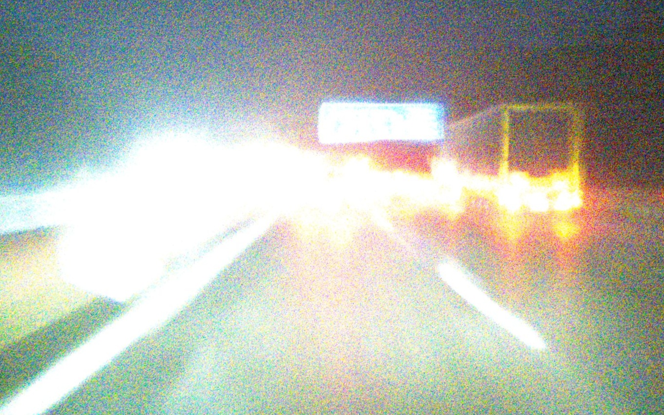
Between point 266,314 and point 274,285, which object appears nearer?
point 266,314

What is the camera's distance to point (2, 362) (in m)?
6.50

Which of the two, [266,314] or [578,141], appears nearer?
[266,314]

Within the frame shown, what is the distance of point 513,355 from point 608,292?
4104 millimetres

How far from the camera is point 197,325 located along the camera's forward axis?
26.2 ft

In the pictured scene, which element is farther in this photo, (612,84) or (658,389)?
(612,84)

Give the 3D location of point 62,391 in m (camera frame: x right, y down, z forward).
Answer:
(-1.90, 1.24, 5.66)

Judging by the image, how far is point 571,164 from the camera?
2585 cm

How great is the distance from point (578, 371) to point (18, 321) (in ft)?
16.4

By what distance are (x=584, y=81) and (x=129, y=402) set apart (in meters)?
23.0

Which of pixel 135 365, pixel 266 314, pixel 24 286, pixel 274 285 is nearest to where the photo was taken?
pixel 135 365

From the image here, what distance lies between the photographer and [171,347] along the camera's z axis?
7.07 m

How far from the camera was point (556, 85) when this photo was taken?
25.7m

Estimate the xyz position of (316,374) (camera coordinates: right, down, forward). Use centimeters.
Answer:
(-12, 123, 611)

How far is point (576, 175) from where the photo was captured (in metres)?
25.9

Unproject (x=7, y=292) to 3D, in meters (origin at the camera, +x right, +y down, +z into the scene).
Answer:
(-3.03, 0.75, 7.45)

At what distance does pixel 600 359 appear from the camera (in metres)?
6.66

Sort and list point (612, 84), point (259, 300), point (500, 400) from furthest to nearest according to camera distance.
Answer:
point (612, 84), point (259, 300), point (500, 400)

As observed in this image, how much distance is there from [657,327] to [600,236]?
60.6ft

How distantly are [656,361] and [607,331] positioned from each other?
55.7 inches

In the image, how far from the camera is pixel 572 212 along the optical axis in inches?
1025

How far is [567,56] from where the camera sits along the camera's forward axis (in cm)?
2561

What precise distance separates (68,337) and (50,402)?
2074mm
